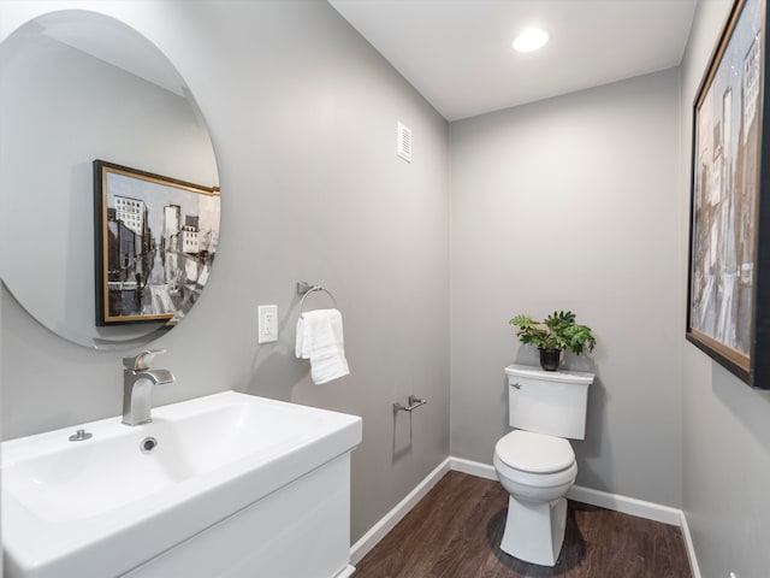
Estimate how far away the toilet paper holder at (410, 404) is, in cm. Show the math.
Edges: (394, 413), (425, 399)
Actual size ≈ 18.6 cm
Size in pixels = √((425 − 394)² + (413 − 399)²) = 34 px
Focal length ≈ 430 px
Depth = focal length × actual size ÷ size in pixels = 430 × 18.6 ÷ 34 = 235.2 cm
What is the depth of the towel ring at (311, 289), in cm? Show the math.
Edges: (299, 303), (337, 303)
Actual size ≈ 14.7 cm
Size in pixels = 337 − 299 = 38 px
Depth = focal length × actual size ÷ size in pixels = 430 × 14.7 ÷ 38 = 166.3 cm
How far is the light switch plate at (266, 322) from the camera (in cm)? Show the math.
Edges: (266, 304), (267, 343)
Actual size ≈ 13.5 cm
Size in pixels = √((267 − 266)² + (343 − 304)²) = 39 px
Depth = focal length × actual size ÷ size in pixels = 430 × 13.5 ÷ 39 = 148.8 cm
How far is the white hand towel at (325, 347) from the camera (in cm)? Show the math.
Edges: (322, 309), (322, 384)
Actual size ≈ 27.5 cm
Size in pixels = 384 − 309 = 75 px
Depth = focal length × actual size ÷ size in pixels = 430 × 27.5 ÷ 75 = 157.7 cm
